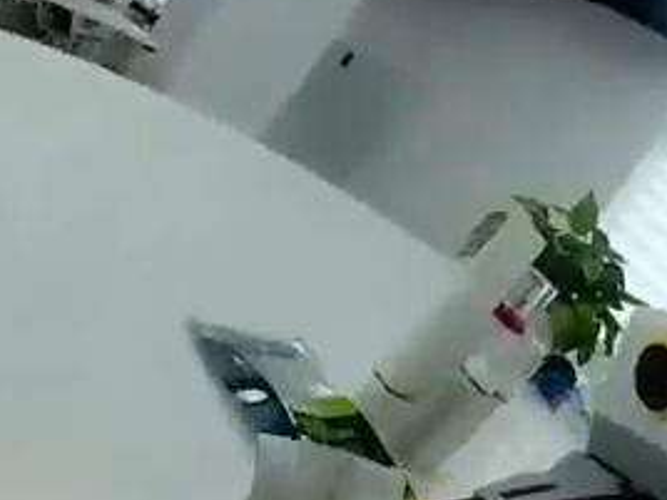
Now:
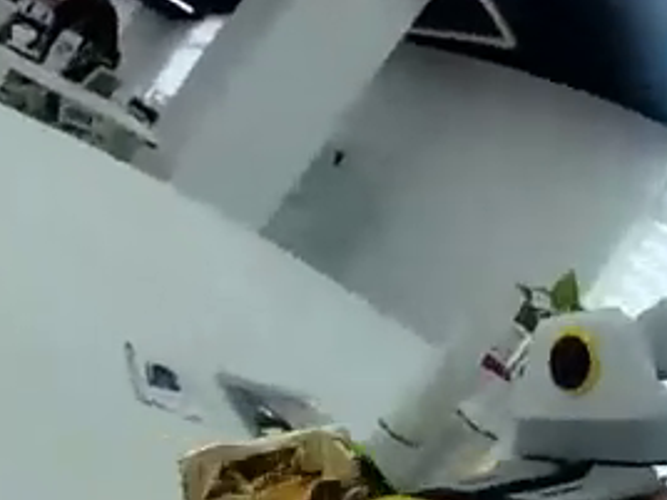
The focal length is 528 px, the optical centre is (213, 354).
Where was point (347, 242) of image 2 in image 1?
[352, 143]
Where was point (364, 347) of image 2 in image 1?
[367, 266]
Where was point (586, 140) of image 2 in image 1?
[605, 57]
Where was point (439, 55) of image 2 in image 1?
out of view
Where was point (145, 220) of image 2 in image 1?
[125, 136]
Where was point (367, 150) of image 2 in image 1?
[375, 52]
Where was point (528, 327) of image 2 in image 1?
[546, 274]
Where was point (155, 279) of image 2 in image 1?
[127, 209]
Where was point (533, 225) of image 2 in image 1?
[548, 138]
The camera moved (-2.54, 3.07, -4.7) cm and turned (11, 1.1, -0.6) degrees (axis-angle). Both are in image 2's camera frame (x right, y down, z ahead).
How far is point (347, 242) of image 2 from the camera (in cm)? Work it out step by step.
In image 1: (352, 143)
Lens distortion: too large to triangulate
Estimated depth ≈ 330.8 cm
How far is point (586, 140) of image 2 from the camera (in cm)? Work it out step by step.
In image 1: (605, 57)
Lens distortion: too large to triangulate
Estimated depth ≈ 221.1 cm
